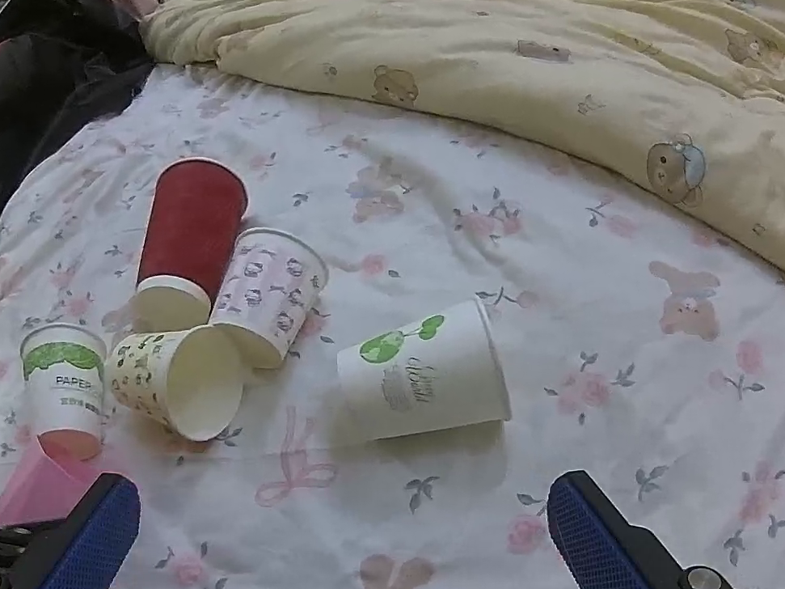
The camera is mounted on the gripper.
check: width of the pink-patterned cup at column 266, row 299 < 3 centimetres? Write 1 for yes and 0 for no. 0
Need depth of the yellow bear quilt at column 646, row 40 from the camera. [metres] 0.381 metres
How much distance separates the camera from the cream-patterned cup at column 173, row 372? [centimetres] 27.7 centimetres
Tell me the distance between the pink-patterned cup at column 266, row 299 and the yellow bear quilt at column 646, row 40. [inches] 18.5 inches
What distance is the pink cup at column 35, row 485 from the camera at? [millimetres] 250 millimetres
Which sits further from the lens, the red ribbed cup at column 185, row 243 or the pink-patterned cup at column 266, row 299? the red ribbed cup
